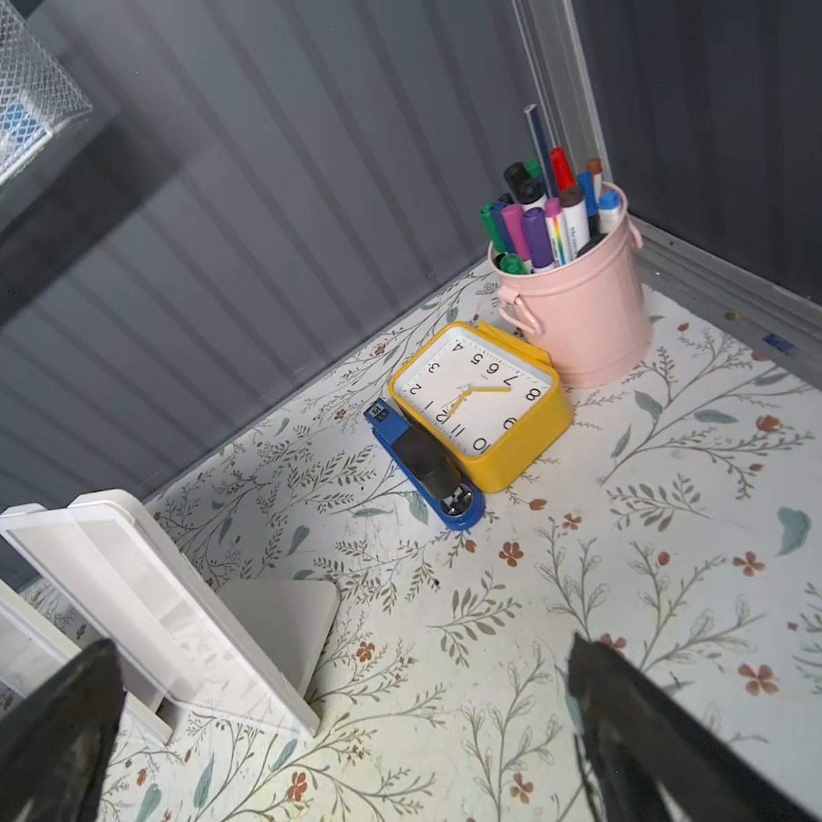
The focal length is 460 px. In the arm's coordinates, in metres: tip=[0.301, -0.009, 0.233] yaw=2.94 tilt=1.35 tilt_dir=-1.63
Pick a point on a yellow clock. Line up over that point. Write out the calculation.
Yellow clock: pixel (483, 402)
Where the gripper would land: below the image
Error right in the image ≈ 0.004 m
Error up in the image ≈ 0.255 m
Image right, in the arm's axes = (cos(yaw), sin(yaw)) = (cos(2.94), sin(2.94)) = (-0.980, 0.200)
Image up, in the arm's axes = (-sin(yaw), cos(yaw)) = (-0.200, -0.980)
Move = error right * image right + error up * image up = 0.004 * (-0.980, 0.200) + 0.255 * (-0.200, -0.980) = (-0.055, -0.249) m
New position = tip + move = (0.301, -0.009) + (-0.055, -0.249) = (0.246, -0.258) m
Length of the move = sqrt((-0.055)^2 + (-0.249)^2) = 0.255 m
Lined up before moving (within 0.02 m)? 0.255 >= 0.02, so no
